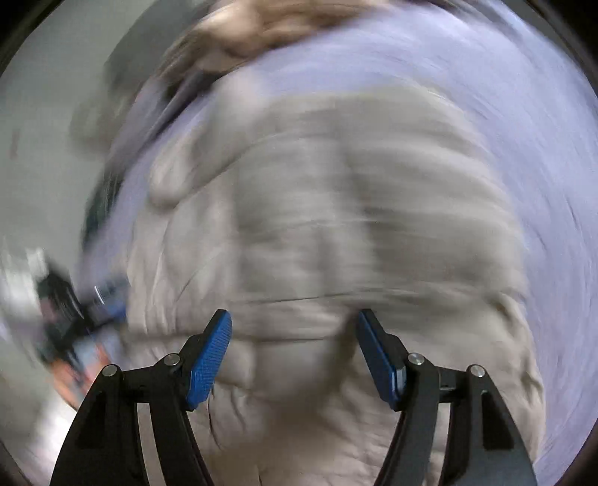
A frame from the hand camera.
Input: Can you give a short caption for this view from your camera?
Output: A gripper with blue pads reaches toward a quilted beige fabric item lying on a lavender surface.
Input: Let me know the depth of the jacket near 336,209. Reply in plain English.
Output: Estimated at 13.8 centimetres.
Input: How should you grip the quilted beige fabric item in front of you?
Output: Pinch a raised fold of the soft fabric and lift it gently so it doesn't snag or tear.
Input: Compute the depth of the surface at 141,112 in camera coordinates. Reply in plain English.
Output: The depth is 73.2 centimetres.
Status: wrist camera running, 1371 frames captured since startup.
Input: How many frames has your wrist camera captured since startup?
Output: Your wrist camera has captured 1371 frames since startup.
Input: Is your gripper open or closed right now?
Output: Your gripper is open, with a clear gap between its two fingers.
